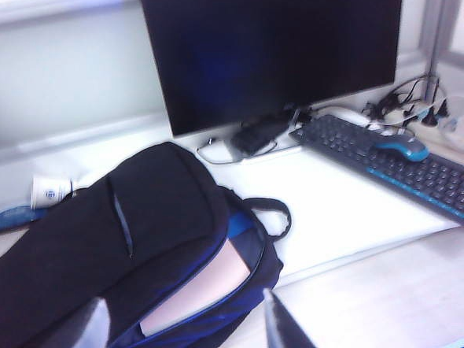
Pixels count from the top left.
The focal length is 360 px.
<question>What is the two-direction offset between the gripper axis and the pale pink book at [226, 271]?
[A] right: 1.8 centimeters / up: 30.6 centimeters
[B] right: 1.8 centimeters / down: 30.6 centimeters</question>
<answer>B</answer>
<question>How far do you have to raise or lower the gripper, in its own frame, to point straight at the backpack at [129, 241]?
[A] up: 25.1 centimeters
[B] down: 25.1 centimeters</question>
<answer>B</answer>
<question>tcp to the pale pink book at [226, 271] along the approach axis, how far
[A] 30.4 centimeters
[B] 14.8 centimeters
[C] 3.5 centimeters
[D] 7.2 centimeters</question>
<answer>A</answer>
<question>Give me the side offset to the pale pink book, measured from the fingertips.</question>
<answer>Right: 1.8 centimeters.</answer>
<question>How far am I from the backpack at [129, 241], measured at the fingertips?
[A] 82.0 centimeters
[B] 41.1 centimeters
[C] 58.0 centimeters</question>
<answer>B</answer>
